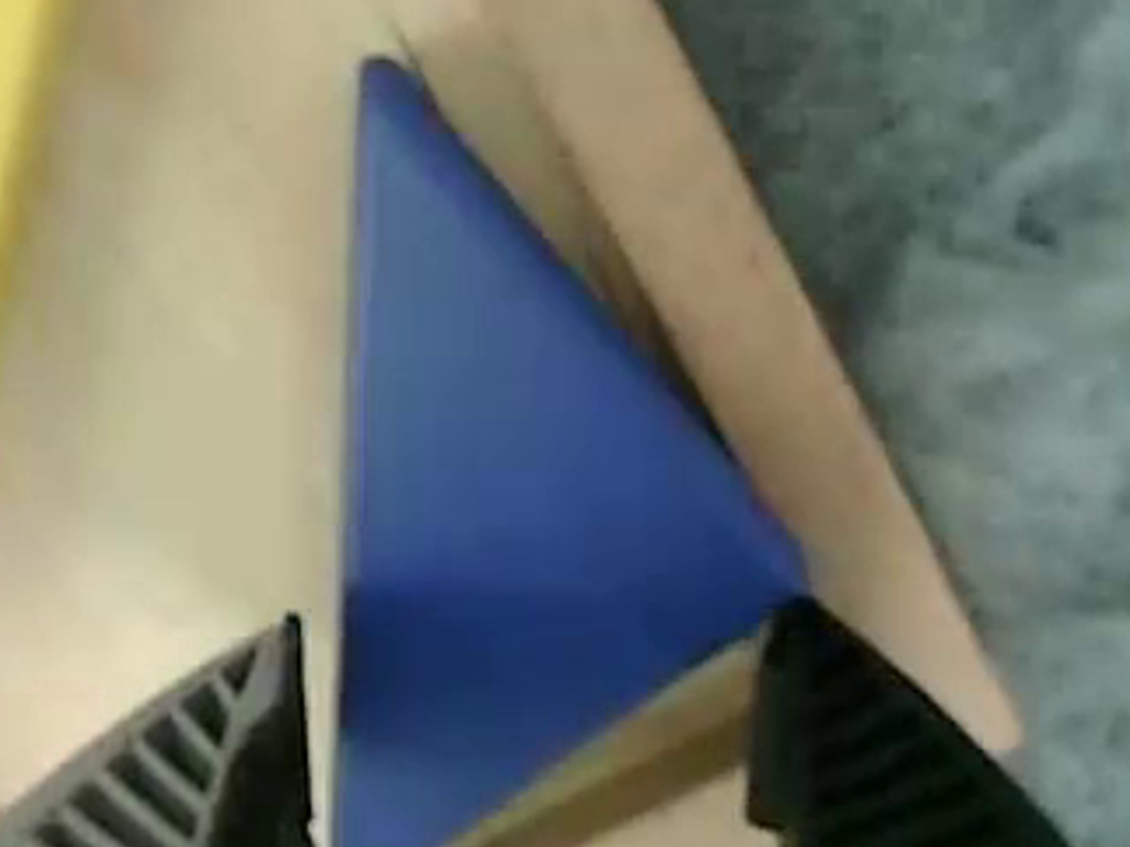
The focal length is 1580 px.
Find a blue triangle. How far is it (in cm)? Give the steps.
Location: (561, 540)
Edges: (352, 482), (754, 497)
Size in pixels = sqrt((754 - 352)^2 + (497 - 482)^2) = 402 px
Actual size: about 2.8 cm
Distance = focal length * actual size / size in pixels = 1580 * 2.8 / 402 = 11.0 cm
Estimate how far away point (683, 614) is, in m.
0.112
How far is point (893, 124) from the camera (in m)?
0.110
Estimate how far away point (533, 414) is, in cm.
10.7
